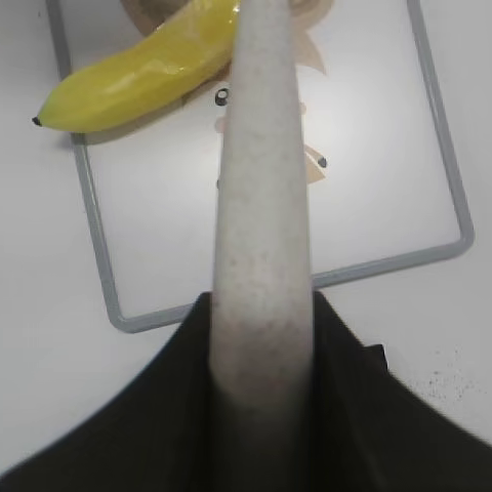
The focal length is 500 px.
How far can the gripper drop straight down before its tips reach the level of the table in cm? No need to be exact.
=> 18 centimeters
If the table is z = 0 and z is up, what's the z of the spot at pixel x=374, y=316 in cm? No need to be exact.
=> 0 centimeters
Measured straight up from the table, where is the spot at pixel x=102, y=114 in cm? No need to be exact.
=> 3 centimeters
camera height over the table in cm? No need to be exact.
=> 30 centimeters
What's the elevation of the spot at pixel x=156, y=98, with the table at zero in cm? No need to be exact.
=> 2 centimeters
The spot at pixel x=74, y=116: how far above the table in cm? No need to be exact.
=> 3 centimeters
